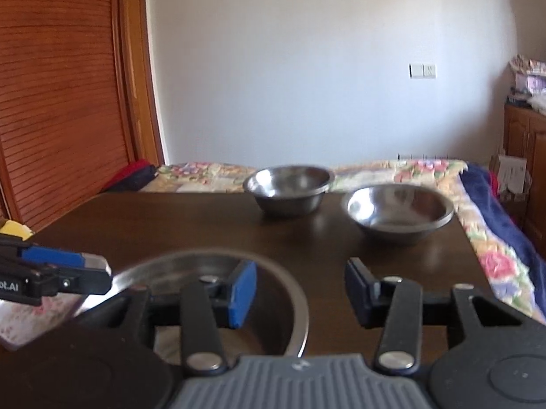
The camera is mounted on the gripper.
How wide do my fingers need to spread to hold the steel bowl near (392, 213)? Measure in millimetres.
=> 117 millimetres
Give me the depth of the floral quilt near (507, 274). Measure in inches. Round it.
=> 25 inches
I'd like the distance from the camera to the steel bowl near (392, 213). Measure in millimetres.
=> 385 millimetres
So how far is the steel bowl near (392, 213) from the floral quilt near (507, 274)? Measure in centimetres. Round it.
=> 46 centimetres
